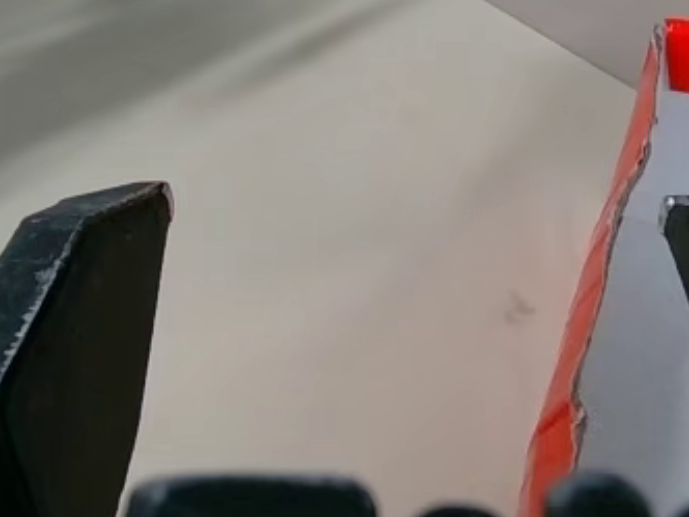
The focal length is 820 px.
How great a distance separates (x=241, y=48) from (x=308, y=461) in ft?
0.65

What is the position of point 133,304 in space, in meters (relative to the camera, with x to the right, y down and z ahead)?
(-0.022, 0.005, 0.089)

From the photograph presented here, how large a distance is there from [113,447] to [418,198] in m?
0.23

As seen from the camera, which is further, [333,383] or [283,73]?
[283,73]

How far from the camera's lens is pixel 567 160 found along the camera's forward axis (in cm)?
30.3

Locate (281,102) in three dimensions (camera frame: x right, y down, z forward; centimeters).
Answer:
(-2.6, -6.4, 33.5)

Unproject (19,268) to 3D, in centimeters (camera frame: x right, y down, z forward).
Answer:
(-2.7, 0.1, 7.0)

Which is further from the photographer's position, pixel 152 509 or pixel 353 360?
pixel 353 360

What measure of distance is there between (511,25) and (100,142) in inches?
7.30

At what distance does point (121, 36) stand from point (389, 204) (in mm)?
164

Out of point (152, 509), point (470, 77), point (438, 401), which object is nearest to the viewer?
point (152, 509)

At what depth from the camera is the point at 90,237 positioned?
0.08m

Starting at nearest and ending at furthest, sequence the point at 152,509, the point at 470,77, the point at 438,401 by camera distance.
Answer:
the point at 152,509
the point at 438,401
the point at 470,77

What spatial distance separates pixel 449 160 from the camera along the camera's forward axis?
30.7cm

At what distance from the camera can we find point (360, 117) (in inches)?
12.85

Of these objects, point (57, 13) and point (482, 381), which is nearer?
point (482, 381)

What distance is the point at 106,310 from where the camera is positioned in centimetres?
7.9

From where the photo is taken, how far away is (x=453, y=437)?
238 millimetres

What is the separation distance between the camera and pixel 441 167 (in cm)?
30.6

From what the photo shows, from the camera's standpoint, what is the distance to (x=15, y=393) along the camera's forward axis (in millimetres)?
62

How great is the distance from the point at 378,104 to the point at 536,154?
6.7cm

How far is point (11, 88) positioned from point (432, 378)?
0.23 meters

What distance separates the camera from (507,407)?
24.3 centimetres
